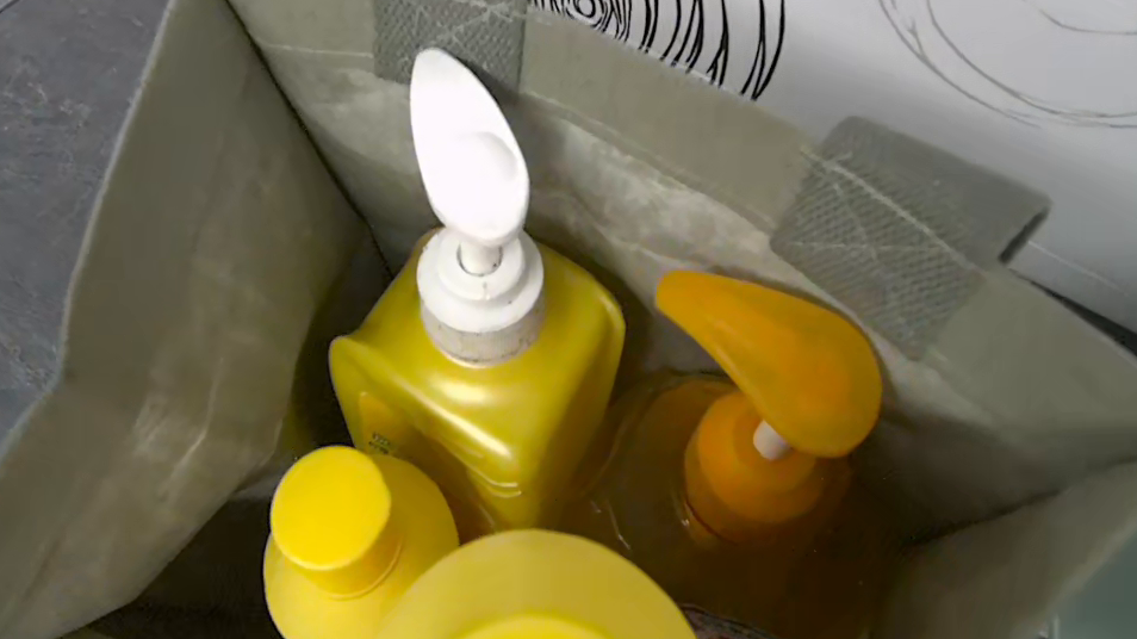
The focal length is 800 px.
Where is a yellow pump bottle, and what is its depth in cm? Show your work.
Position in the image: (476, 365)
Opposite edges: (397, 278), (621, 345)
Apparent size = sqrt((621 - 397)^2 + (345 - 278)^2) = 234 px
Real size ≈ 7.1 cm
Distance from the camera = focal length * real size / apparent size = 800 * 7.1 / 234 = 24.3 cm
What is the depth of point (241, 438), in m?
0.235
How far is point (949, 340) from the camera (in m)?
0.165
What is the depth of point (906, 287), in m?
0.167
